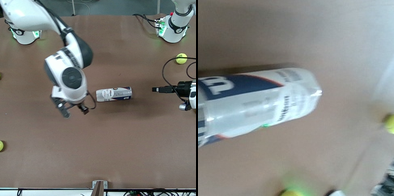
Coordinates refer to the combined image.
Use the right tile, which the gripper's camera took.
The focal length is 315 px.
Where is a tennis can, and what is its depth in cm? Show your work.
Pixel: (242, 105)
Edge pixels: (239, 74), (247, 133)
Size in the image = sqrt((247 - 239)^2 + (133 - 74)^2) = 60 px
Actual size ≈ 7.0 cm
Distance from the camera = focal length * actual size / size in the image = 315 * 7.0 / 60 = 36.8 cm
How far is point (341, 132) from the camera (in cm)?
79.7
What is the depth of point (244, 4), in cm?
35.2
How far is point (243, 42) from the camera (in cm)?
38.3
